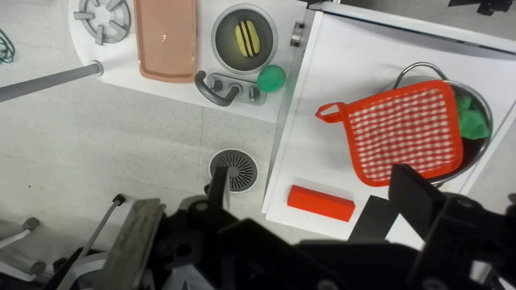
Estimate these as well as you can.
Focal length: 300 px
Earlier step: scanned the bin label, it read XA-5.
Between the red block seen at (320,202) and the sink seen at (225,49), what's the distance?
0.482 m
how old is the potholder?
Can't tell from a photo.
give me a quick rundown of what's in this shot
A toy kitchen seen from above, with a small sink holding a yellow and black striped item, a red checkered potholder over a metal pot, and a red block on a white surface.
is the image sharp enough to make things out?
Yes, it's a bit soft but the main objects are clear.
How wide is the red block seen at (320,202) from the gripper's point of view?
0.032 m
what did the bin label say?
XA-5
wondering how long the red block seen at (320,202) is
0.094 m
